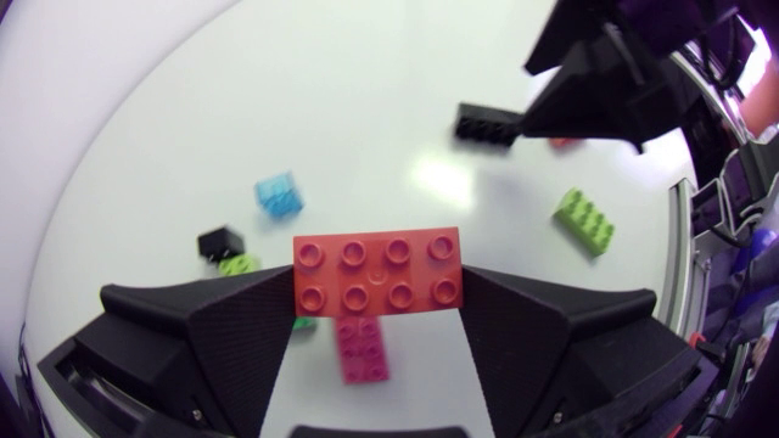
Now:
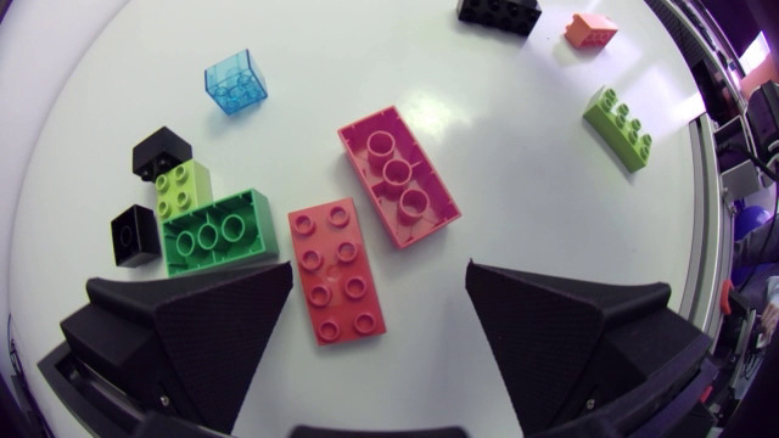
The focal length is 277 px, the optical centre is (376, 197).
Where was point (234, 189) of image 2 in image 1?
hidden
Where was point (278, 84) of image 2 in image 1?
[313, 195]
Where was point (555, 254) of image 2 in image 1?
hidden
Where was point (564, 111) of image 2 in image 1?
[536, 212]
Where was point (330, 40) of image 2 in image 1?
[352, 157]
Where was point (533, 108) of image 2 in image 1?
[509, 214]
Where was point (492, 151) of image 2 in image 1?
[472, 254]
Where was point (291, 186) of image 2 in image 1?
hidden
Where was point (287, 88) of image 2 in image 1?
[320, 199]
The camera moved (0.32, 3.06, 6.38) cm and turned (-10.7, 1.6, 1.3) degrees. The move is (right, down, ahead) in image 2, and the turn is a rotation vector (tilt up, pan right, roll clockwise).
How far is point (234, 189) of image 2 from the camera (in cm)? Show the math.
Same point in image 1: hidden, so can't triangulate
Depth by eye ≈ 14.6 cm
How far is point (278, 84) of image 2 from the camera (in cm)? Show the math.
Same point in image 1: (313, 195)
Lens distortion: too large to triangulate
Depth by eye ≈ 16.3 cm
